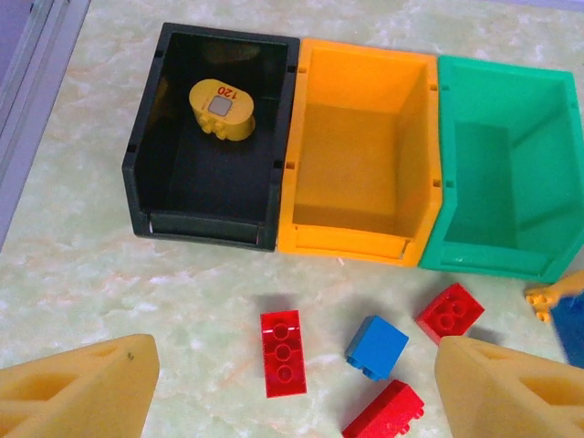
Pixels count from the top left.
(1) If this photo were printed on clear film and viewed from the back, would the blue lego at x=376, y=345 be on the right or left of the red lego at x=281, y=353?
Solution: Left
(2) After turning the image 90 degrees counterclockwise, is the red lego at x=281, y=353 below or above the blue lego at x=376, y=345?
Solution: Below
